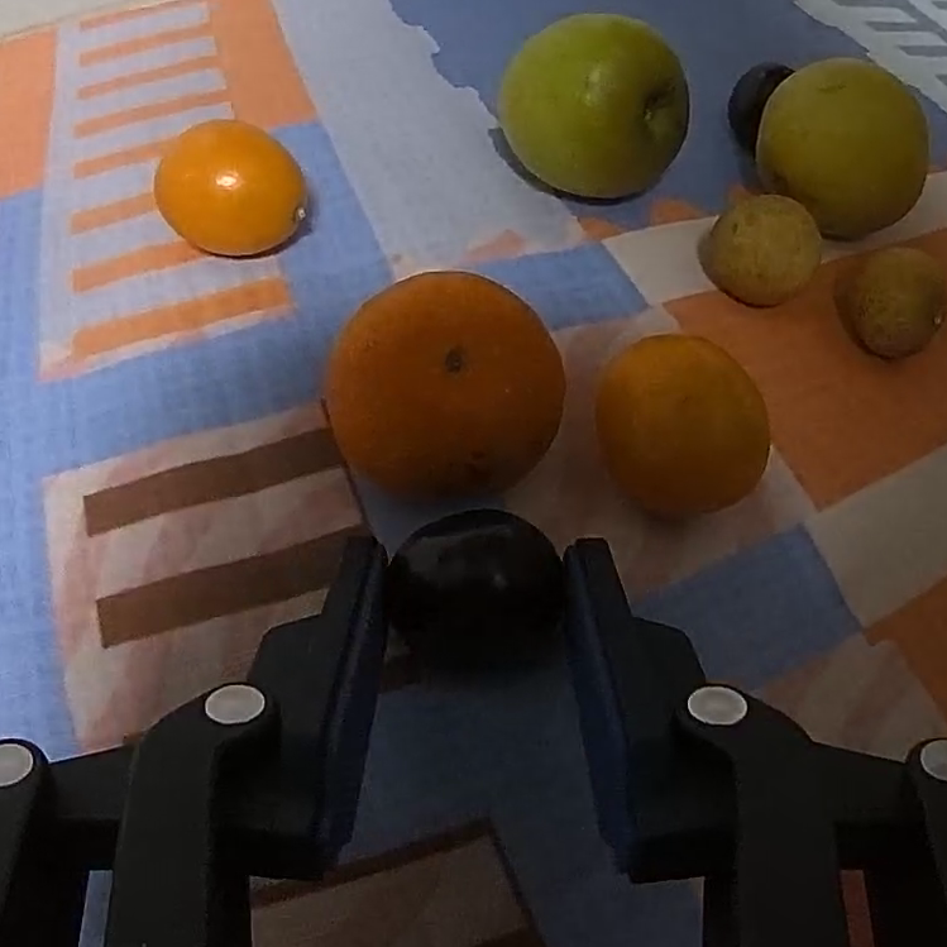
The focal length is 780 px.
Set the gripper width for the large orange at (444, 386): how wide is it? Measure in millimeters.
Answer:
The estimated width of the large orange at (444, 386) is 40 mm.
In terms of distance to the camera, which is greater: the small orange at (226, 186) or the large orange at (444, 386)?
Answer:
Measured from the camera, the farther of the small orange at (226, 186) and the large orange at (444, 386) is the small orange.
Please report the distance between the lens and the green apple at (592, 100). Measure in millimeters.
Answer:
The camera sees the green apple at (592, 100) at a depth of 173 mm.
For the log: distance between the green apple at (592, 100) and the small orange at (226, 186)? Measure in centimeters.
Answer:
Measured in 3D, the distance from the green apple at (592, 100) to the small orange at (226, 186) is 8.6 cm.
